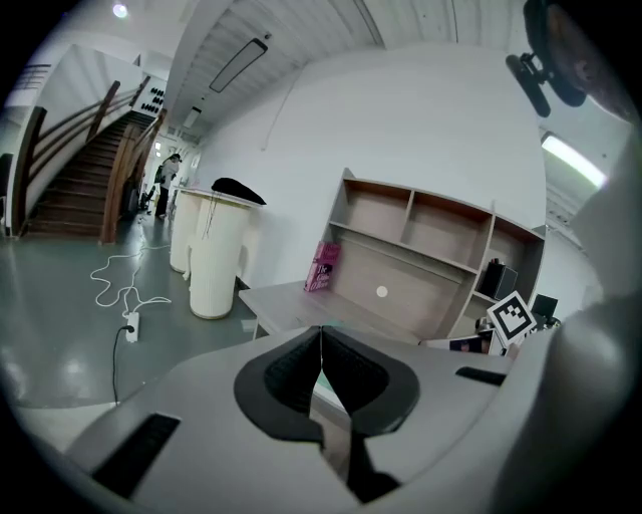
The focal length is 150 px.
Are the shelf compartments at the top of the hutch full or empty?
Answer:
The upper compartments of the hutch look empty.
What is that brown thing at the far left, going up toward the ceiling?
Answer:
It is a staircase with brown railings.
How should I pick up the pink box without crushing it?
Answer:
Grip its sides gently.
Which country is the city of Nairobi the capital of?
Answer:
Nairobi is the capital of Kenya.
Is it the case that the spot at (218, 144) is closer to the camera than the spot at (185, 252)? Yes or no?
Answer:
no
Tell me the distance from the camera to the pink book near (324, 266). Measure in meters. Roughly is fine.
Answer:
Close to 0.72 m.
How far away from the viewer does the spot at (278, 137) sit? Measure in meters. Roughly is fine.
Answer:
That's 1.12 m.
